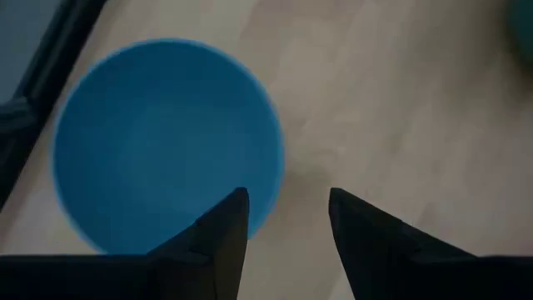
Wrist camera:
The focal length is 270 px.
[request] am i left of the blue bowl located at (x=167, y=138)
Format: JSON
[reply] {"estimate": false}
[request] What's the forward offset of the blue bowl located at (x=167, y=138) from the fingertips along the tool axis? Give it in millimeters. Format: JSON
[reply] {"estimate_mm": 120}
